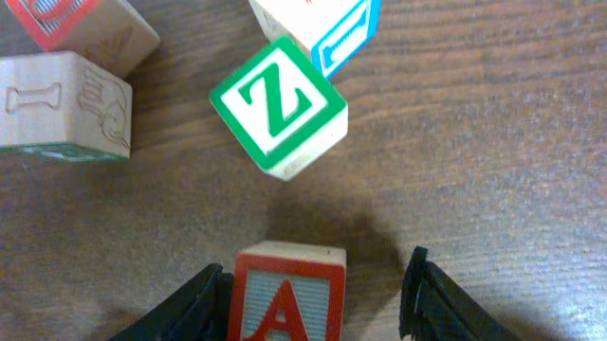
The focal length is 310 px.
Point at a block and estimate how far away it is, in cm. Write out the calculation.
Location: (281, 107)
Edges: (241, 143), (323, 77)
Apparent size = √((323 − 241)² + (143 − 77)²) = 105 px
Actual size ≈ 3.0 cm
Distance from the camera = focal length × actual size ÷ apparent size = 310 × 3.0 ÷ 105 = 8.9 cm
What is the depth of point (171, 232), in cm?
12.1
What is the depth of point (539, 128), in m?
0.11
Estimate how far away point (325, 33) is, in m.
0.09
